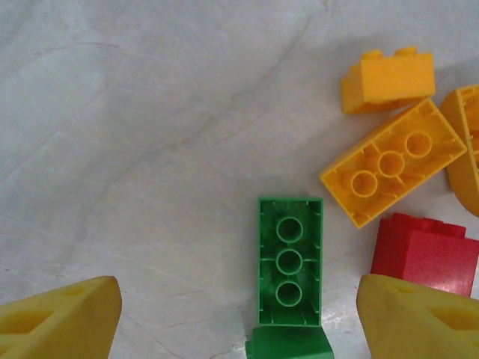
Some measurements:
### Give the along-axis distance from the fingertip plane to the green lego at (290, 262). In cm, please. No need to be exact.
Approx. 5 centimetres.

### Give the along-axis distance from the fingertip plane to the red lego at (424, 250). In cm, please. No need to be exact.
Approx. 4 centimetres.

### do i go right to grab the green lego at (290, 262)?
Yes.

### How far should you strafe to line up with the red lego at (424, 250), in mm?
Right: 85 millimetres.

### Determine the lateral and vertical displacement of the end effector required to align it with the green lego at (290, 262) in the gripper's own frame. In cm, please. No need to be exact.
Right: 3 centimetres, down: 3 centimetres.

